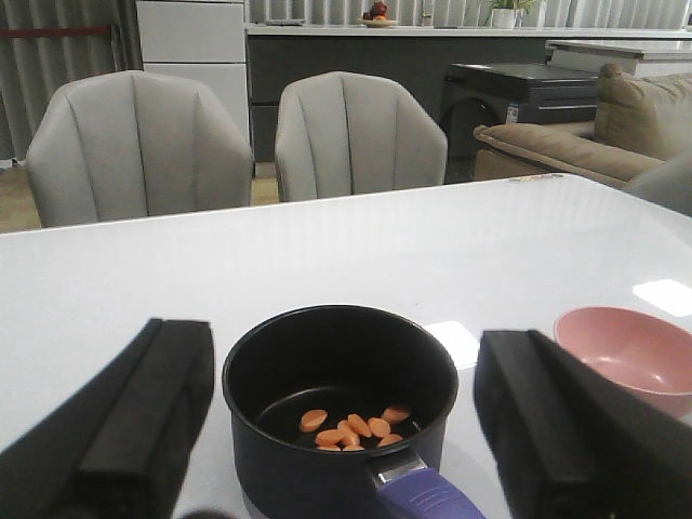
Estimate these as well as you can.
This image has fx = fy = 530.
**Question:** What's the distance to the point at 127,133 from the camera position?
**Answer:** 1.201 metres

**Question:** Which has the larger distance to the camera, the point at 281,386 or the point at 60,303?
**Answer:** the point at 60,303

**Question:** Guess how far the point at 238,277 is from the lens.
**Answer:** 0.677 metres

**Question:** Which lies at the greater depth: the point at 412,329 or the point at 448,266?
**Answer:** the point at 448,266

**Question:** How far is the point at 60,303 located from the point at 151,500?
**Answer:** 0.616 metres

